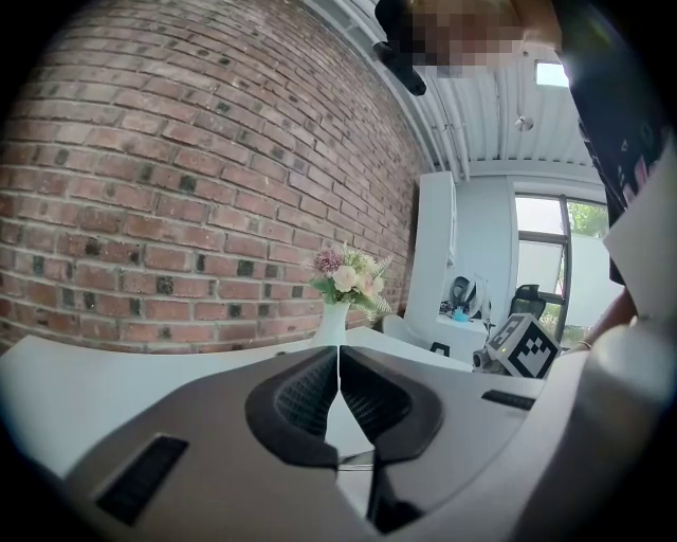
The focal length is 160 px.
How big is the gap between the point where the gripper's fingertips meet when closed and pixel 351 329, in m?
0.687

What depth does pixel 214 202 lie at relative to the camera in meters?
0.321

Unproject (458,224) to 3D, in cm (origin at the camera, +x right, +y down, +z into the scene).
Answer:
(175.3, -64.1, 197.1)

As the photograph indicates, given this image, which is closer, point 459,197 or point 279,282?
point 279,282

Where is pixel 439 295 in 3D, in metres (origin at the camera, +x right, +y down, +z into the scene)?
(0.736, 0.195, 1.043)

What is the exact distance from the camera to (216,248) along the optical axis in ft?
1.123

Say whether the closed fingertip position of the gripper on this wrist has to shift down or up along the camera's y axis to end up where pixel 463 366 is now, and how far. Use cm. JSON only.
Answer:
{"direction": "down", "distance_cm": 31.3}

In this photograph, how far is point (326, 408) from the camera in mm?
81

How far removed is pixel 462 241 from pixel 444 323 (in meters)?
1.564

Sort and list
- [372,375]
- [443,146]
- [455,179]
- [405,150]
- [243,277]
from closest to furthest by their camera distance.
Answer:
[372,375] < [243,277] < [405,150] < [443,146] < [455,179]

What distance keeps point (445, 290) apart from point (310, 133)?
1922mm

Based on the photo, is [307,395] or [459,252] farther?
[459,252]

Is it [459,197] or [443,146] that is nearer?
[443,146]

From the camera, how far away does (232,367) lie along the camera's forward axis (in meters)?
0.310

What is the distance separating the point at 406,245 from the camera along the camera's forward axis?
1245 mm

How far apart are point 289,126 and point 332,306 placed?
584 millimetres

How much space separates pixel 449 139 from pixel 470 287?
1.589 metres

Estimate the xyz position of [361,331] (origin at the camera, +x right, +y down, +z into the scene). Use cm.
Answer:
(11.2, 30.3, 73.8)

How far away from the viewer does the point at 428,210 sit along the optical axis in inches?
45.41

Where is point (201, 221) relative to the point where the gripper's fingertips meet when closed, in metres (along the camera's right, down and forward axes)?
(-0.333, -0.166, 0.197)

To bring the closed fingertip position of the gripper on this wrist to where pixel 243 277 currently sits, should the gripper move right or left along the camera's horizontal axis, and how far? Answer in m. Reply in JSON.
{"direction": "left", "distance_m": 0.265}

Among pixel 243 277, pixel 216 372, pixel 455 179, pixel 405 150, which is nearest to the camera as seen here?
pixel 216 372

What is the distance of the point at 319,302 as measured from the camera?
621mm

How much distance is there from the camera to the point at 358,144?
2.225ft

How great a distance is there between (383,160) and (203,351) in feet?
4.019

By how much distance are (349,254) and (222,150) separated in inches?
16.69

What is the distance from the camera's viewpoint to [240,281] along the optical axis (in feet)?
1.302
